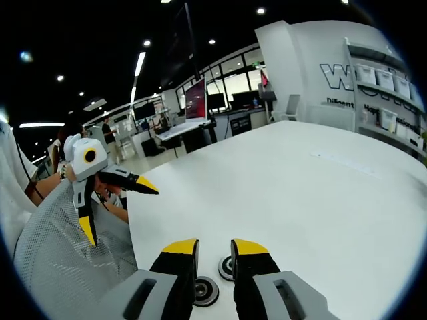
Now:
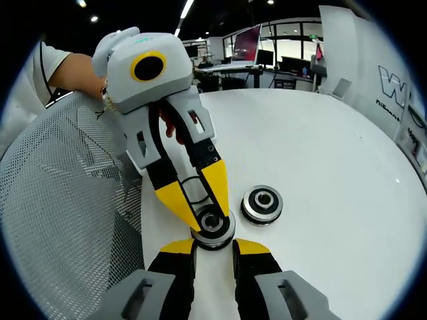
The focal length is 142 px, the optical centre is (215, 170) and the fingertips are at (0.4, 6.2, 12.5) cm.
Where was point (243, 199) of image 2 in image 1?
[218, 267]
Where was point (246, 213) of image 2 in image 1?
[223, 276]
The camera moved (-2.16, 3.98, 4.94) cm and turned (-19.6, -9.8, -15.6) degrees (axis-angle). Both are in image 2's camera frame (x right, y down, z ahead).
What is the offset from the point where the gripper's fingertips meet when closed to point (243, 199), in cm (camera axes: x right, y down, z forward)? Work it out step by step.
Same point in image 1: (218, 267)
Lens distortion: too large to triangulate
Depth ≈ 14.4 cm
Right of the camera ≈ 2.9 cm
Down from the camera ≈ 3.1 cm
Offset = (right, down, depth) − fingertips = (2.9, 3.1, 14.4) − (0.4, 6.2, 12.5) = (2.5, -3.1, 1.9) cm
Would the fingertips close on that exact spot? no
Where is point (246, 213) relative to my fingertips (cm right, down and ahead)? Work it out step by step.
Same point in image 1: (223, 276)
Lens distortion: too large to triangulate
Depth ≈ 13.2 cm
Right of the camera ≈ 3.1 cm
Down from the camera ≈ 4.2 cm
Offset = (right, down, depth) − fingertips = (3.1, 4.2, 13.2) − (0.4, 6.2, 12.5) = (2.7, -2.0, 0.7) cm
Would the fingertips close on that exact spot? no
